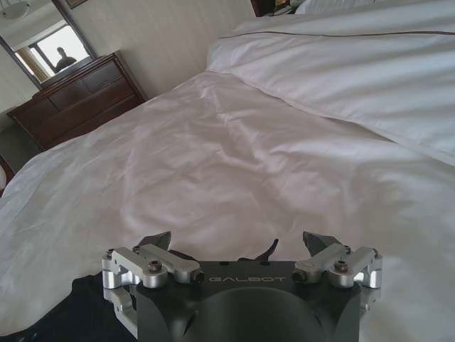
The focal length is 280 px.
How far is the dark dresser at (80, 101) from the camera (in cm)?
269.2
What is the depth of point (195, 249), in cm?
42.0
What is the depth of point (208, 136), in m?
0.703
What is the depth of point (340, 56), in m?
0.513
